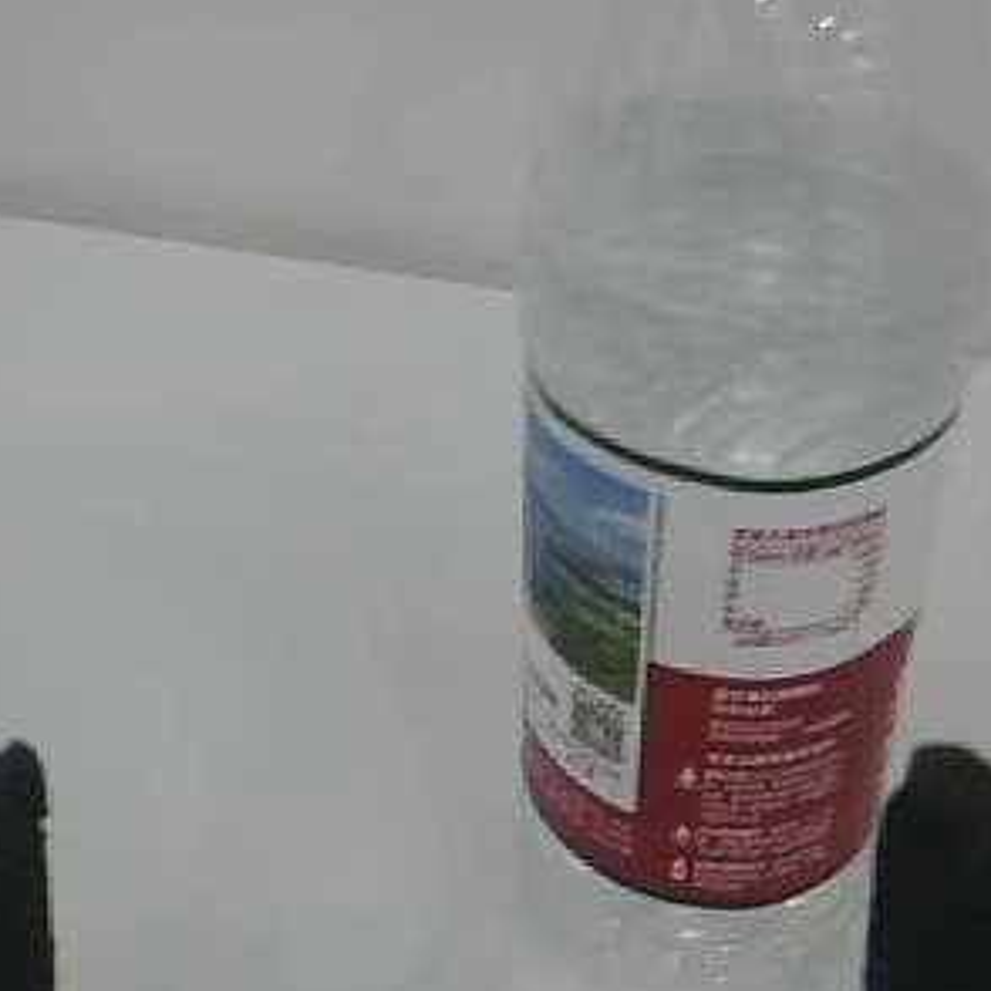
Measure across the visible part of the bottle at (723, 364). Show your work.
Real size ~ 5.9 cm
Opposite edges: (527, 364), (969, 364)
Size in pixels = 969 - 527 = 442 px
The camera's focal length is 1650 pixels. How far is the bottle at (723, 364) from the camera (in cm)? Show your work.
Distance = focal length * real size / size in pixels = 1650 * 5.9 / 442 = 22.0 cm
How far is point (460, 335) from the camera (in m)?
0.469
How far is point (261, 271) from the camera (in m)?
0.498
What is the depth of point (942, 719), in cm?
35.1
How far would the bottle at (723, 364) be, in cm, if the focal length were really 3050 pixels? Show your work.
Distance = focal length * real size / size in pixels = 3050 * 5.9 / 442 = 40.7 cm
